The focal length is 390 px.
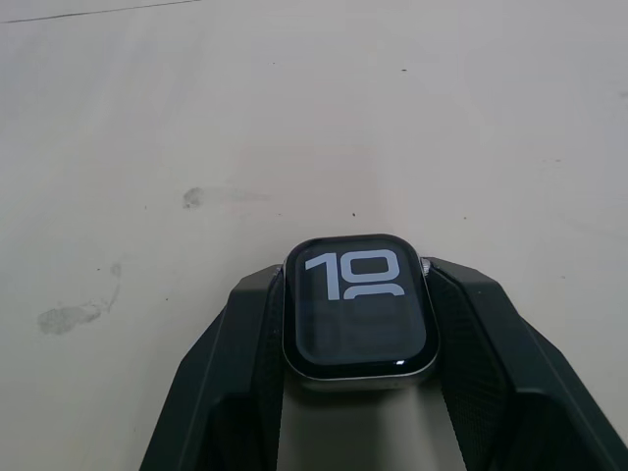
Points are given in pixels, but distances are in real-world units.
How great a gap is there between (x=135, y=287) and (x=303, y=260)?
55mm

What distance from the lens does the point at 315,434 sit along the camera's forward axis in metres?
0.09

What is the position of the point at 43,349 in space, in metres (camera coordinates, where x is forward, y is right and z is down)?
(0.108, -0.075, 0.033)

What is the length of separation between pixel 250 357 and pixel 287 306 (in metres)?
0.03

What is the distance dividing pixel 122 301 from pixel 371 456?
0.264 ft

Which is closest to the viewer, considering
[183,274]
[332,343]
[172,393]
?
[172,393]

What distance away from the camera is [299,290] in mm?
93

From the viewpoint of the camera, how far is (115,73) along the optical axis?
19.3 centimetres

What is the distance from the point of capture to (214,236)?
125 millimetres

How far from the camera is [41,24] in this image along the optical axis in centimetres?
23.7

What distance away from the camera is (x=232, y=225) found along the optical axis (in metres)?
0.13

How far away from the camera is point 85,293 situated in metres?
0.12

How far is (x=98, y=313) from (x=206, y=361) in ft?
0.22

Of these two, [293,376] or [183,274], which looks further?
[183,274]

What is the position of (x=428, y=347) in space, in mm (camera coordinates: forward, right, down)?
(81, 24, 24)

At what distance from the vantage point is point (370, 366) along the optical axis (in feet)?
0.26

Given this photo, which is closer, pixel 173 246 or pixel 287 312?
pixel 287 312

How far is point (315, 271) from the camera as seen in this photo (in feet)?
0.31

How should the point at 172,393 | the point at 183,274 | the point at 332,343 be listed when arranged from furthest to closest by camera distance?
the point at 183,274, the point at 332,343, the point at 172,393

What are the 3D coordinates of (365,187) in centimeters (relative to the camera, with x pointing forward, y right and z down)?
(13.1, 1.7, -1.5)

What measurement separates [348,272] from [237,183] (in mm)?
62

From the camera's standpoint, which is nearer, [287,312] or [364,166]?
[287,312]
